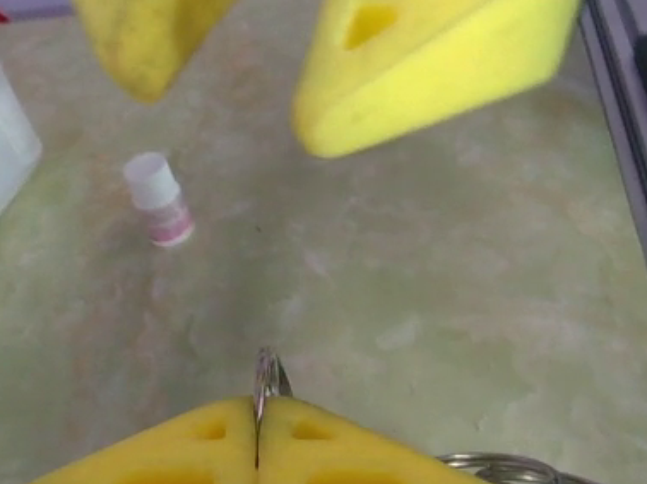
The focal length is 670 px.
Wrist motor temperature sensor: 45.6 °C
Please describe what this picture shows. The picture shows a mottled, stone-patterned surface with a small white-capped container on it, viewed between yellow gripper fingers, with shiny metal items near the bottom edge.
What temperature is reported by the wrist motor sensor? The wrist motor sensor reports a temperature of 45.6 °C.
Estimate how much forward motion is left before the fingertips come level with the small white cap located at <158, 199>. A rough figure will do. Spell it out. twenty-six centimetres
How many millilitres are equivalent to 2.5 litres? There are 2,500 millilitres in 2.5 litres.
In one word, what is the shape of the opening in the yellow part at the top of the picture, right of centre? Triangular
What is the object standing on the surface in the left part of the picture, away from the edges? It is a small bottle or tube with a white cap and a pink and white label.
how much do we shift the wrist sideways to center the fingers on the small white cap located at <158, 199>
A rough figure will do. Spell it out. left six centimetres
